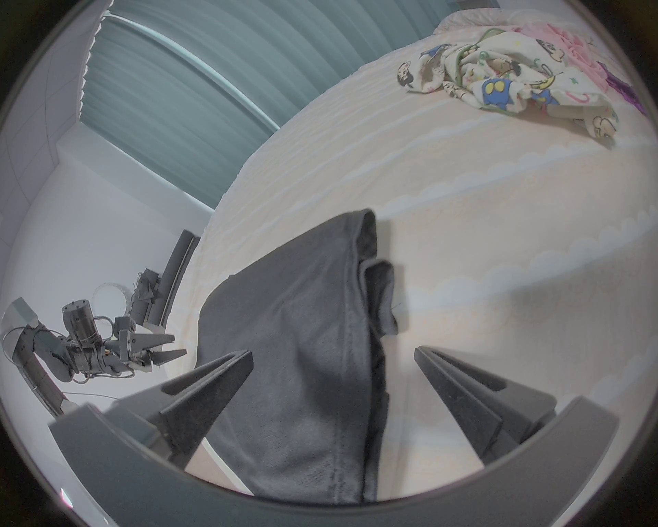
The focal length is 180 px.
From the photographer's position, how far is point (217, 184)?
178.9 centimetres

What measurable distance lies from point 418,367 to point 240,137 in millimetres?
1911

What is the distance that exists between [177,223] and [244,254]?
2.368 meters

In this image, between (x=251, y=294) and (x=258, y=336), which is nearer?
(x=258, y=336)

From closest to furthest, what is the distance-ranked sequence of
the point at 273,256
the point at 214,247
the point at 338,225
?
the point at 338,225 < the point at 273,256 < the point at 214,247

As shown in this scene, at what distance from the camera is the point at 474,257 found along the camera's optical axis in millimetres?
86

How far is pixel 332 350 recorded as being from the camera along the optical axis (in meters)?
0.095

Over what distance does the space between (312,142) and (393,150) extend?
0.260 metres

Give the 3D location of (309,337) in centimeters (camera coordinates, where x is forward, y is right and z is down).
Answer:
(11.1, -1.2, 4.7)

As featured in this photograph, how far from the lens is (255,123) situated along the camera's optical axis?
118.9 cm

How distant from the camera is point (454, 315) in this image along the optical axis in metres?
0.082

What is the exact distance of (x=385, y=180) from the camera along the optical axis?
157mm

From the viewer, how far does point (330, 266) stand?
12.3cm

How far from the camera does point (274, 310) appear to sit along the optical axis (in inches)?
5.58

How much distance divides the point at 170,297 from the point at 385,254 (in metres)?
2.349

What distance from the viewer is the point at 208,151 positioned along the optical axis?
1395 mm

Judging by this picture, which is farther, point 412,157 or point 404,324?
point 412,157

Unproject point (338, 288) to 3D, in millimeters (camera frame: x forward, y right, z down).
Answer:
(112, 6, 15)

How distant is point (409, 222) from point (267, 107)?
1.625 metres

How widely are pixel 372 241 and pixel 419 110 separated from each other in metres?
0.213

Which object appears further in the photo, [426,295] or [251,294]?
[251,294]

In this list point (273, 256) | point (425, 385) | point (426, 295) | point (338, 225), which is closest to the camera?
point (425, 385)

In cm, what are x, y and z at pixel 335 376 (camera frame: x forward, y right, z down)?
(8.7, 0.4, 6.2)
